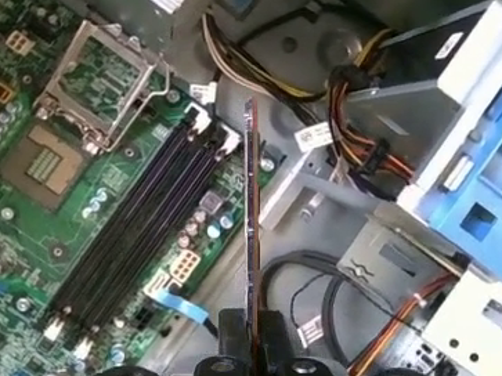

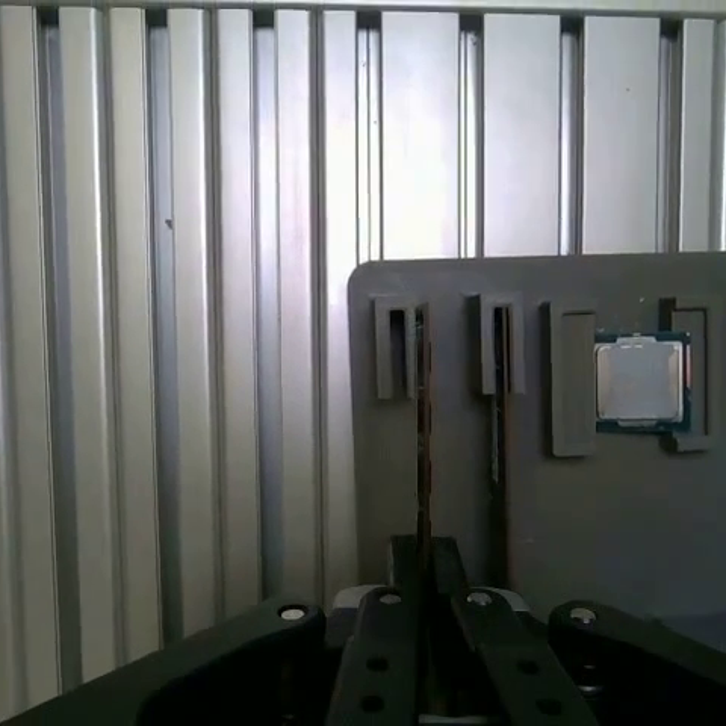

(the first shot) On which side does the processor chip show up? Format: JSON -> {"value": "left"}
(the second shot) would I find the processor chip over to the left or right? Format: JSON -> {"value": "right"}
